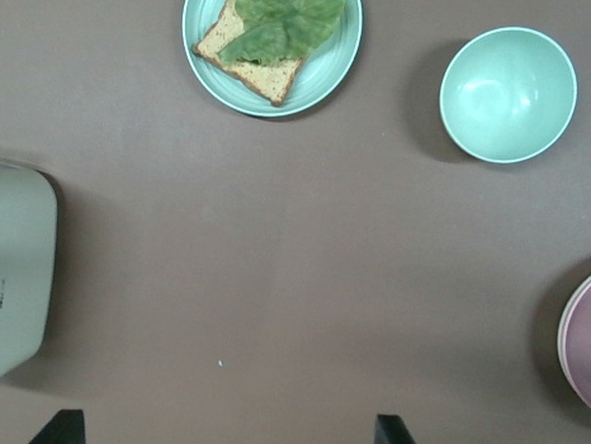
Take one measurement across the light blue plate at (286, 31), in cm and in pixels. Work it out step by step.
Actual span ≈ 19.7 cm
Endpoints: (183, 31), (360, 31)
Span in the image = 360 − 183 = 177 px
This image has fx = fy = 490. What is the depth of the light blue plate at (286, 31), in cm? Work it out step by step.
Depth = focal length × actual span ÷ span in the image = 490 × 19.7 ÷ 177 = 54.5 cm
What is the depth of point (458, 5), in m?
0.538
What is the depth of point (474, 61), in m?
0.519
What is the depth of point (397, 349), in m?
0.595
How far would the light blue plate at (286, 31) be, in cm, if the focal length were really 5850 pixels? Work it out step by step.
Depth = focal length × actual span ÷ span in the image = 5850 × 19.7 ÷ 177 = 651.1 cm
